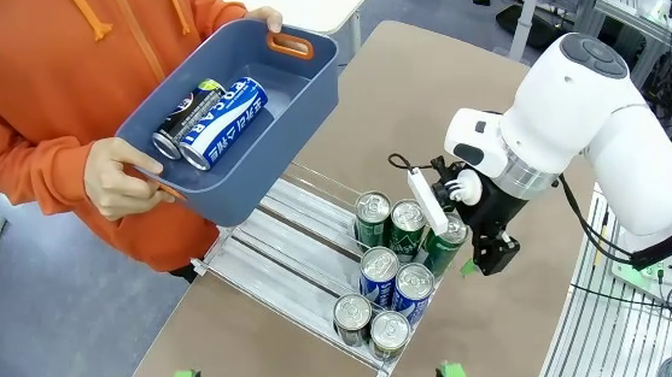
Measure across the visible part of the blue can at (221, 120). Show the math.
Actual size ≈ 5.2 cm
Edge pixels: (210, 109), (238, 136)
Size in pixels = √((238 − 210)² + (136 − 109)²) = 39 px
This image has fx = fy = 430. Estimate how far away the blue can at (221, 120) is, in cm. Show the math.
Distance from the camera = focal length × actual size ÷ size in pixels = 430 × 5.2 ÷ 39 = 57.3 cm
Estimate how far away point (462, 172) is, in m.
0.45
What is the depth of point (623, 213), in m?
0.34
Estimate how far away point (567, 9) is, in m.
2.30
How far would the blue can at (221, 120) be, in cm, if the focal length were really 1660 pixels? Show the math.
Distance from the camera = focal length × actual size ÷ size in pixels = 1660 × 5.2 ÷ 39 = 221.3 cm
